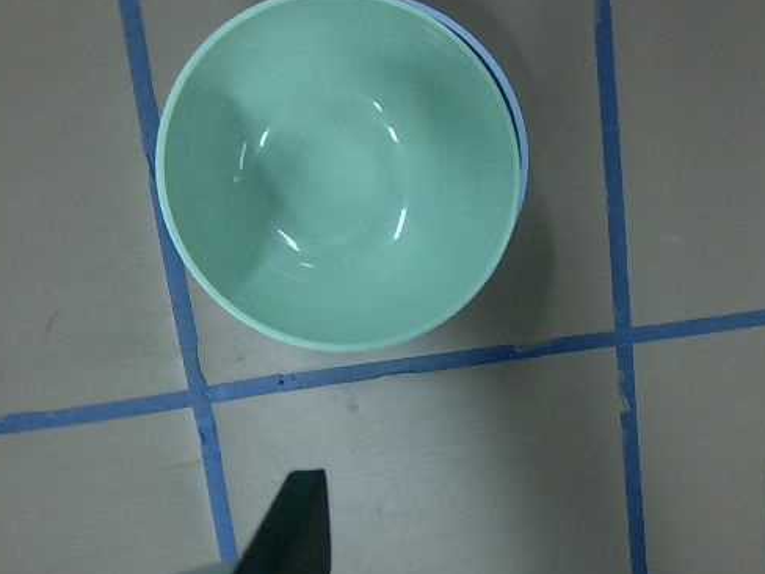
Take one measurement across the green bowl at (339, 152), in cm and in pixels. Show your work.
True size ≈ 15.1 cm
Edge pixels: (157, 169), (519, 169)
Size in the image = 519 − 157 = 362 px
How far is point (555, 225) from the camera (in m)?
0.407
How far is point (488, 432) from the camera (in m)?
0.423
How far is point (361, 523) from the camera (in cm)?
42.4
